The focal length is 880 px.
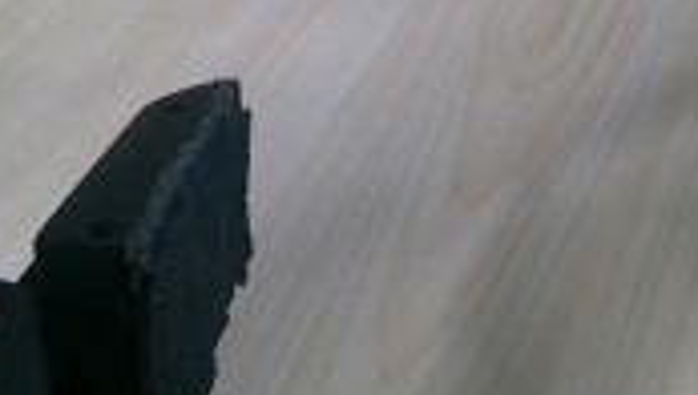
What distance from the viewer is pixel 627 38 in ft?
0.729

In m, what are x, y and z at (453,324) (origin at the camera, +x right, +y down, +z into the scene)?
(0.021, 0.025, 0.177)

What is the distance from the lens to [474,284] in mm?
182

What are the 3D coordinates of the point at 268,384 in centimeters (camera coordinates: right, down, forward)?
(-1.5, 3.4, 17.0)

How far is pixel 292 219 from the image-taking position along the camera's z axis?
190mm

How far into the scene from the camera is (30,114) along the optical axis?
204 millimetres

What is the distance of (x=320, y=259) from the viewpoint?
0.185m

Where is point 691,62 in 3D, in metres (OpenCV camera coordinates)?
(0.089, -0.035, 0.218)

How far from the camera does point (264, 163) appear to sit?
0.198 m

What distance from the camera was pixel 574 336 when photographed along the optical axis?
175 millimetres

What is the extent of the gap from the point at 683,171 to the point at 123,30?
0.461ft

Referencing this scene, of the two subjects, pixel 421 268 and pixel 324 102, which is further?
pixel 324 102

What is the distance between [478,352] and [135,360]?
4.34 inches

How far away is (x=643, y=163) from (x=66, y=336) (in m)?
0.157

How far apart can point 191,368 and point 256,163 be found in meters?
0.115

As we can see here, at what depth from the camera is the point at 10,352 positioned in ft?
0.213

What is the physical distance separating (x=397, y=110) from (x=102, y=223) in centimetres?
13.8

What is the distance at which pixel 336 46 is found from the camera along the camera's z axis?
0.717 feet

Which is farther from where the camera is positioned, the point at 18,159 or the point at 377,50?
the point at 377,50
